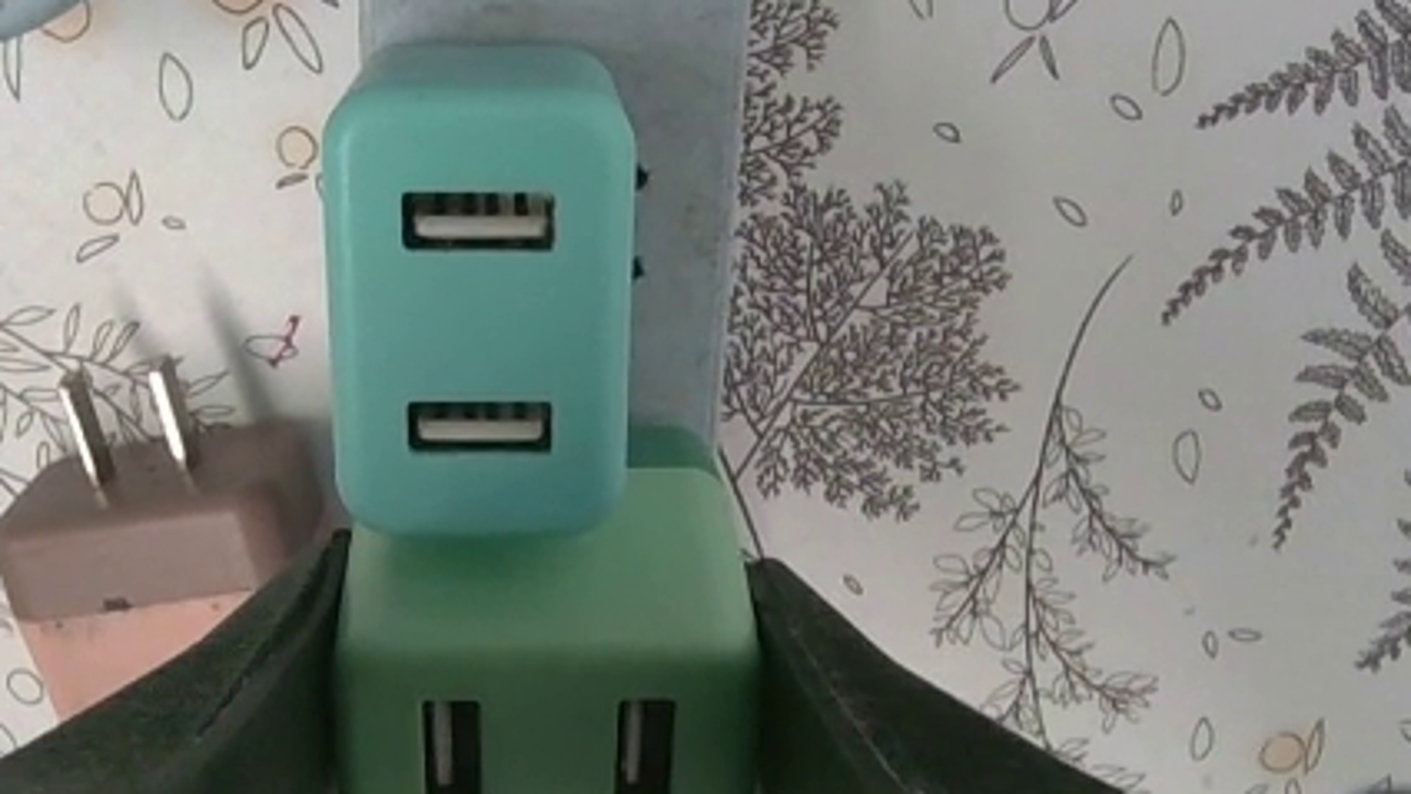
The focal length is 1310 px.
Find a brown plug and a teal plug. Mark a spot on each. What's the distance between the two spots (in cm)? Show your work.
Brown plug: pixel (137, 546), depth ≈ 17.3 cm
Teal plug: pixel (476, 157), depth ≈ 10.9 cm
Gap in the image plane ≈ 6.3 cm
Depth gap = 17.3 − 10.9 = 6.4 cm
Distance = √(gap in the image plane² + depth gap²) = √(6.3² + 6.4²) = 9.0 cm
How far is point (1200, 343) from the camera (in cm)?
19.1
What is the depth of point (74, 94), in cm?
17.8
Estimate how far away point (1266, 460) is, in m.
0.198
